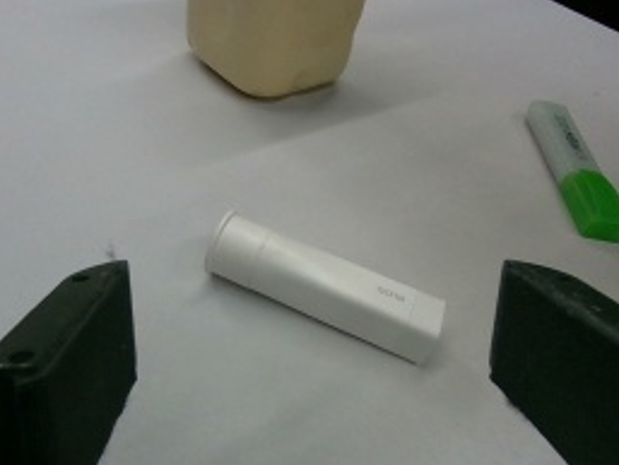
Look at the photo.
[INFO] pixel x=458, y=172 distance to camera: 30.1 centimetres
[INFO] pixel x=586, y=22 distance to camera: 55.2 centimetres
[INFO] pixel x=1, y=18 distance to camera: 32.9 centimetres
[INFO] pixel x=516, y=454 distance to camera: 17.9 centimetres
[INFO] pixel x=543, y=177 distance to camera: 31.5 centimetres
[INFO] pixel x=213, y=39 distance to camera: 30.1 centimetres
